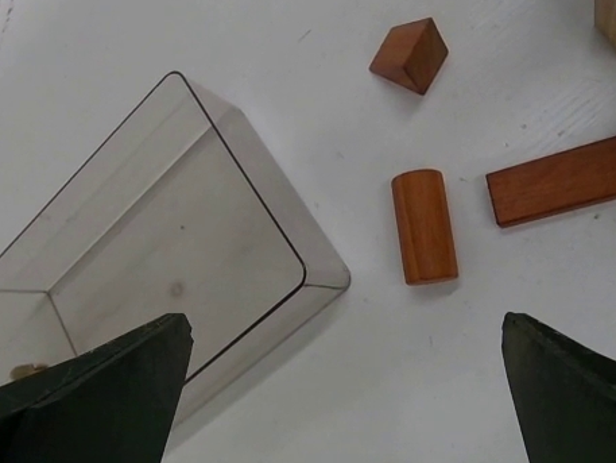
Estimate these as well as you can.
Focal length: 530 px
If you pan a magnifier downward starting at the photo's top edge, which of the reddish wedge at pixel (410, 54) or the reddish-brown bar at pixel (584, 173) does it pass over first? -> The reddish wedge.
Of the reddish wedge at pixel (410, 54) or the reddish-brown bar at pixel (584, 173), which one would someone be wrong to call the one on the left in this photo? -> The reddish-brown bar.
If the arm is centered on the reddish-brown bar at pixel (584, 173) and needs to be centered on the reddish wedge at pixel (410, 54), does it move right or left in the camera view? -> Left.
Suppose the reddish-brown cylinder at pixel (425, 226) gets flicked horizontally so it leaves the picture as soon as possible. Does it go right or left? -> Right.
